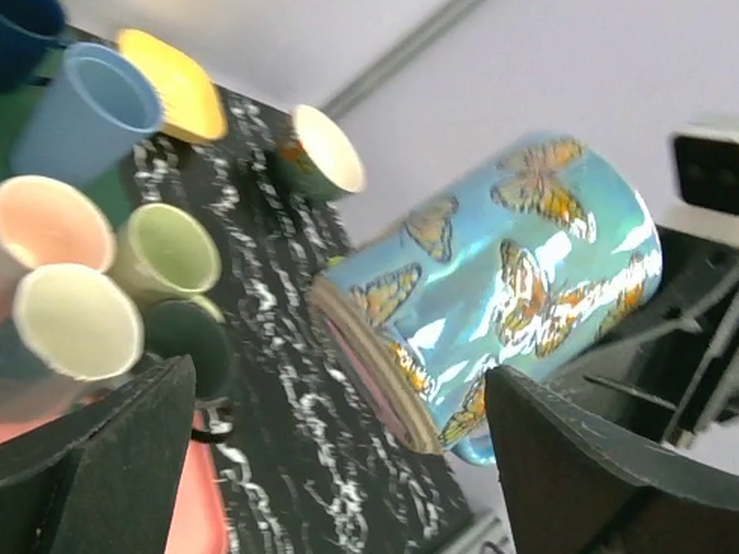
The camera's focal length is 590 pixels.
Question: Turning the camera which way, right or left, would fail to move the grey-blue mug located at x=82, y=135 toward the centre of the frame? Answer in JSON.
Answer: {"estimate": "right"}

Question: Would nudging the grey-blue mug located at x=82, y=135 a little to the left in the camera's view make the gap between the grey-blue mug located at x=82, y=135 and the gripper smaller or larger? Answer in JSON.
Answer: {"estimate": "larger"}

